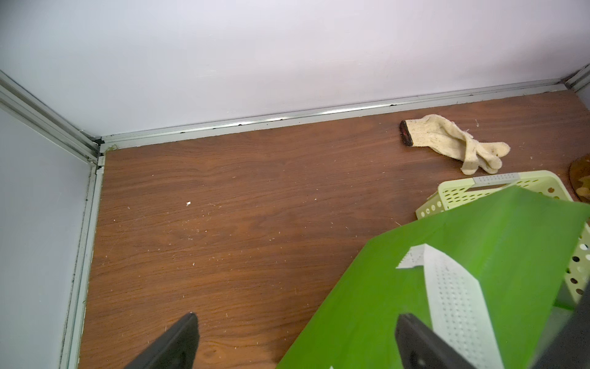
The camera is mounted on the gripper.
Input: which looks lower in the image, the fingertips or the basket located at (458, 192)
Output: the fingertips
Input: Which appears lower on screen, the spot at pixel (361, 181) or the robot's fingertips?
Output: the robot's fingertips
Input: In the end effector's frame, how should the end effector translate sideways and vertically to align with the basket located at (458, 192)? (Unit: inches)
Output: right: 10.6 in / down: 2.2 in
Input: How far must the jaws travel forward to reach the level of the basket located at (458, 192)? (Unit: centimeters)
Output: 24.7 cm
